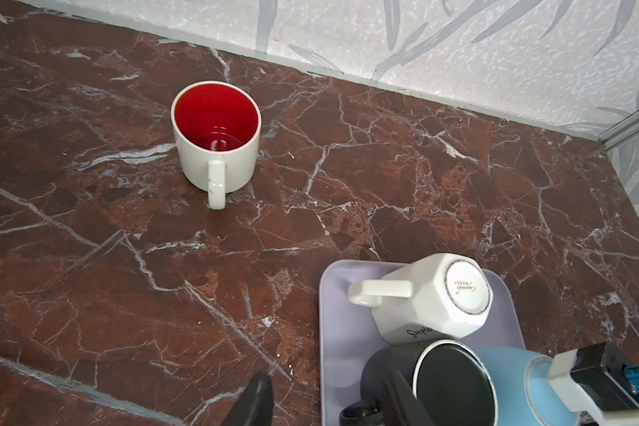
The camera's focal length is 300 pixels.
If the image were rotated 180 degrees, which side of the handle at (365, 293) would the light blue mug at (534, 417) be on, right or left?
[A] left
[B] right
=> A
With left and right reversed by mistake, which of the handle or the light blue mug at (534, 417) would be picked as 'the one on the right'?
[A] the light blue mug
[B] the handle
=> B
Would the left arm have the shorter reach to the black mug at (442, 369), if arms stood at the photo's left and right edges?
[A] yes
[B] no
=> B
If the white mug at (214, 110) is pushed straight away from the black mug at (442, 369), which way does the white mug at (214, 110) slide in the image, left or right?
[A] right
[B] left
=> B
